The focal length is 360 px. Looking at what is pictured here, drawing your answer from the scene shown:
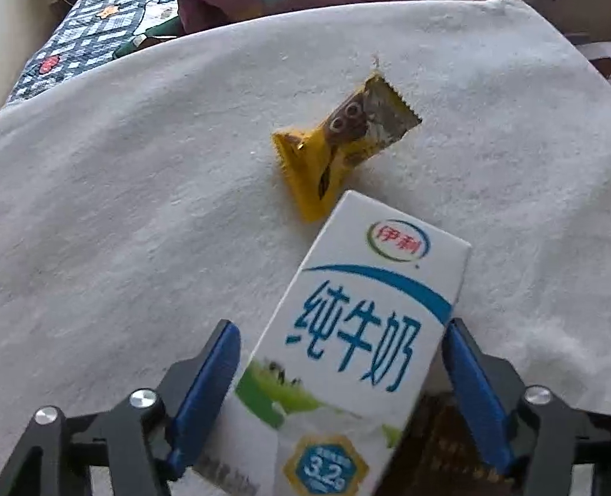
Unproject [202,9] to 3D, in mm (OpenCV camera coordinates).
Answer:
(-238, -510, 641)

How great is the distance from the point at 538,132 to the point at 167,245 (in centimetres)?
22.5

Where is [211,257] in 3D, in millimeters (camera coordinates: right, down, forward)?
(-42, 4, 159)

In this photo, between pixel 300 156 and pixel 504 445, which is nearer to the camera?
pixel 504 445

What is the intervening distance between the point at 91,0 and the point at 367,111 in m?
1.482

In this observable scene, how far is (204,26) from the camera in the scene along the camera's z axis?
678mm

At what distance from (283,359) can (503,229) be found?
0.417 ft

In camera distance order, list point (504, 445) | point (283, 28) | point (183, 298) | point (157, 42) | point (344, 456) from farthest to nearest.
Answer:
point (157, 42) → point (283, 28) → point (183, 298) → point (344, 456) → point (504, 445)

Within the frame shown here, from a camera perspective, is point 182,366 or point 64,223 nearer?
point 182,366

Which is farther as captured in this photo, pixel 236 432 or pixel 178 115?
pixel 178 115

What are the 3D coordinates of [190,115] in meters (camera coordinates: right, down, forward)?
(-0.069, -0.076, 0.195)

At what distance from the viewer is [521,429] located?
6.2 centimetres

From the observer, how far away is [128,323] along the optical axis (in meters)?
0.147

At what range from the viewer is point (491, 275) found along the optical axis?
0.495 ft

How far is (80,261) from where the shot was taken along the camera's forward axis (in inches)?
6.29

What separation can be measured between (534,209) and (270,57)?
0.186 metres

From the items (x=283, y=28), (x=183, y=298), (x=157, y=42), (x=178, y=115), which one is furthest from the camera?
(x=157, y=42)

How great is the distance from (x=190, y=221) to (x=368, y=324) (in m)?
0.102

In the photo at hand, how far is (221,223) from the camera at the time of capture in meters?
0.166

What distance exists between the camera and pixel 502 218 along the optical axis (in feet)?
0.534

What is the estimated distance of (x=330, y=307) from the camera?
0.351 ft

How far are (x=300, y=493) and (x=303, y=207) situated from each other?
0.116 m

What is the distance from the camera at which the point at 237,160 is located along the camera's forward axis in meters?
0.180
